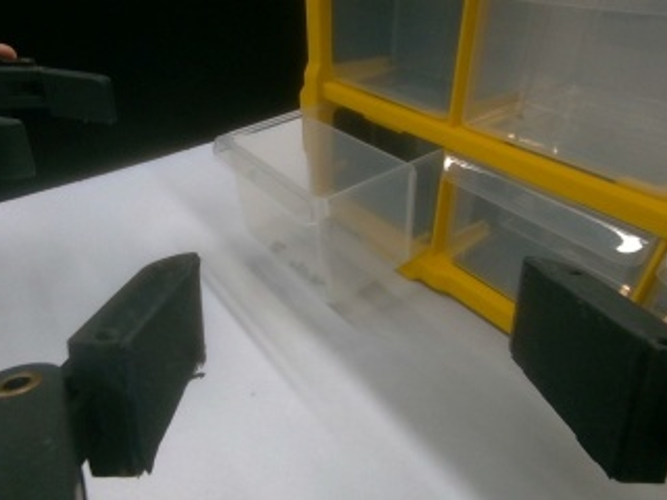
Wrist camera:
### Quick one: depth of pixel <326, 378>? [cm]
About 27.2 cm

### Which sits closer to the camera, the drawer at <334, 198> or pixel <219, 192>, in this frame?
The drawer at <334, 198>

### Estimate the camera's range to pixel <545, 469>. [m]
About 0.226 m

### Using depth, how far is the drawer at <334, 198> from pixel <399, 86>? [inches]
About 4.0 in

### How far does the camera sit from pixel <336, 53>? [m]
About 0.330 m

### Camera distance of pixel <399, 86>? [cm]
About 29.3 cm

